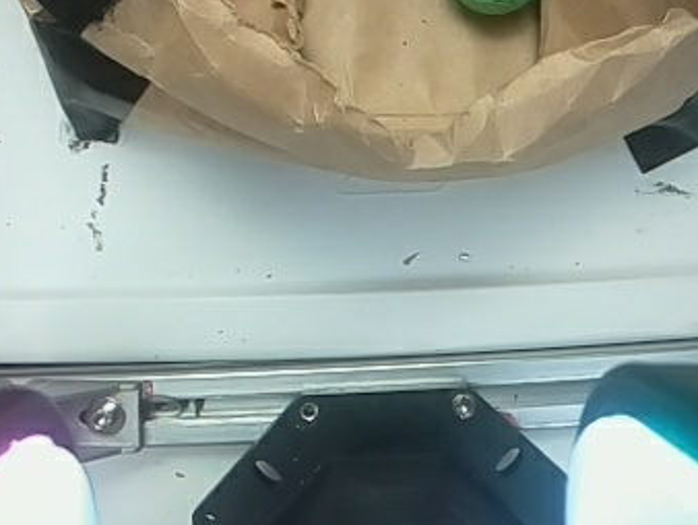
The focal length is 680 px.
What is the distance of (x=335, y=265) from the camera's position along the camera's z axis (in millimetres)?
285

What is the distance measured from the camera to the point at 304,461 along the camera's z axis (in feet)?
0.90

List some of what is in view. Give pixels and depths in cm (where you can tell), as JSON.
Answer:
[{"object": "white lid", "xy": [378, 251], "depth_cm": 28.5}, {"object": "paper bag", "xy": [358, 108]}]

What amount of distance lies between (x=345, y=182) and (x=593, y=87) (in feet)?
0.44

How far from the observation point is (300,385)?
285mm

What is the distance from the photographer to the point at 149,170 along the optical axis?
0.28m

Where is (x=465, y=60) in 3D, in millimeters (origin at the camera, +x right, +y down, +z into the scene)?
(50, -84, 284)

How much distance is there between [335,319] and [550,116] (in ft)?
0.48

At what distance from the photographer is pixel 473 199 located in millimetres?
286

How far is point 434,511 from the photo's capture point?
0.734 ft

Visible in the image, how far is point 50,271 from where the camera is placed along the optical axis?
281 mm

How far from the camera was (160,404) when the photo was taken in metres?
0.28

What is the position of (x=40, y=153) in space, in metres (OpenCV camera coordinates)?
(-0.131, -0.045, 0.279)

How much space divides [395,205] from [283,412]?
0.311 feet

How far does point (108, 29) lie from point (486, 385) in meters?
0.20
